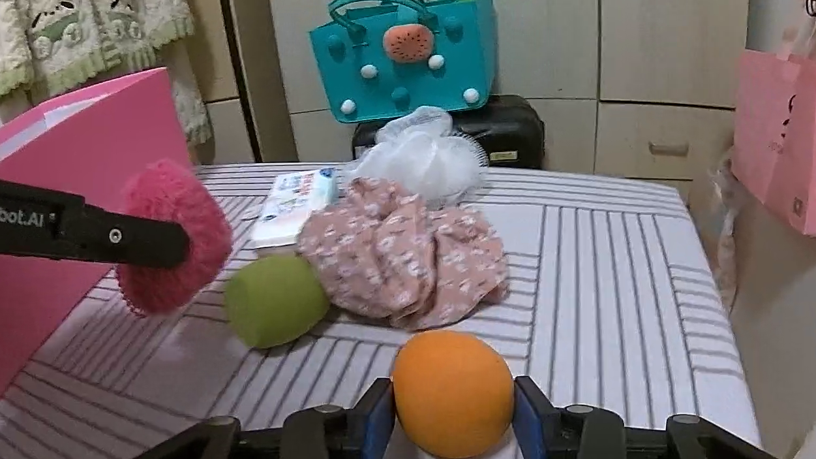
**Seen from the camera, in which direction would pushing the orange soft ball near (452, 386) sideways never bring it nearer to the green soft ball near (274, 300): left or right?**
right

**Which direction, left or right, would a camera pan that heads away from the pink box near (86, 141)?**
right

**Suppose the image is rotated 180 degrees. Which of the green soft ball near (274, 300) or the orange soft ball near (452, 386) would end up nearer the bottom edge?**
the green soft ball

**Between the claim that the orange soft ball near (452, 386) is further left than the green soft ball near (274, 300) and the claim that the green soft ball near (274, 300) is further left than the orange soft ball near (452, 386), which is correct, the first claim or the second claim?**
the second claim

